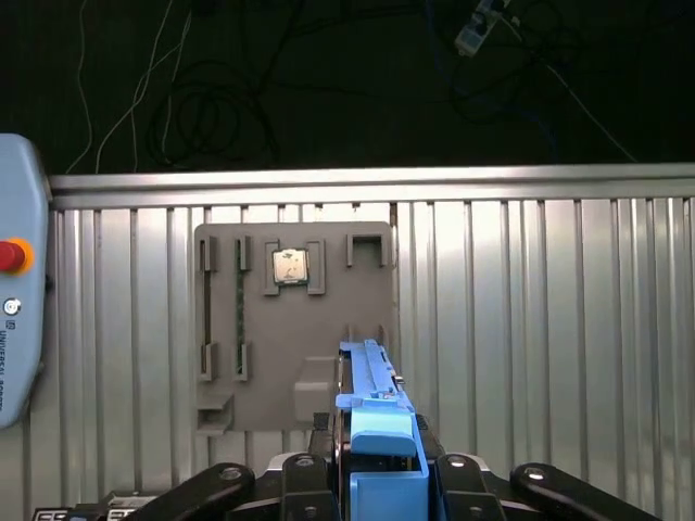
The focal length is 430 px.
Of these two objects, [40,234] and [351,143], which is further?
[351,143]

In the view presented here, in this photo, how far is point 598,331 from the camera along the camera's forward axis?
0.460 metres

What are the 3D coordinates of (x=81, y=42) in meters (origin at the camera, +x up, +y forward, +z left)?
(0.695, 1.320, 0.826)

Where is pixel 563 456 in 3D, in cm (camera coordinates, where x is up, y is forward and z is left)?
(-20.5, 45.7, -23.2)

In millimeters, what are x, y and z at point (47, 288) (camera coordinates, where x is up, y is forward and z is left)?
(-24, 453, 320)

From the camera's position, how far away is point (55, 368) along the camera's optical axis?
456mm

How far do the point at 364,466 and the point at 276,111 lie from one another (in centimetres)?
131.4

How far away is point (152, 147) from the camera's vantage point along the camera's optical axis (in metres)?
1.308

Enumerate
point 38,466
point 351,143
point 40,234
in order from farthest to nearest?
point 351,143 → point 38,466 → point 40,234

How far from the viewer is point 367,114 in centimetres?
129.9

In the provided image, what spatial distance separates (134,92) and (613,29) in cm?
148.7

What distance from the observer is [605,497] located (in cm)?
9.7

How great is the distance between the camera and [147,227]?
45.9cm

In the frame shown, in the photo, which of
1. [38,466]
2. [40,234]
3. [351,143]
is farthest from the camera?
[351,143]

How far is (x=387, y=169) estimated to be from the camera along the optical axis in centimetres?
46.2

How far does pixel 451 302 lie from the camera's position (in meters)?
0.460

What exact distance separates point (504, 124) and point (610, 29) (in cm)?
44.3

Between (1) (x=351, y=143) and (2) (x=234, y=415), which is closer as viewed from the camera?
(2) (x=234, y=415)

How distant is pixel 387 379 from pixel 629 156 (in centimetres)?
147.1

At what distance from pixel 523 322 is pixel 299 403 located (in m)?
0.272

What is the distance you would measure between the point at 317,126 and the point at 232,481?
4.239 ft

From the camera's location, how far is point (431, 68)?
1298 millimetres

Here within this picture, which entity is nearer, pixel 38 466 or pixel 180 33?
pixel 38 466
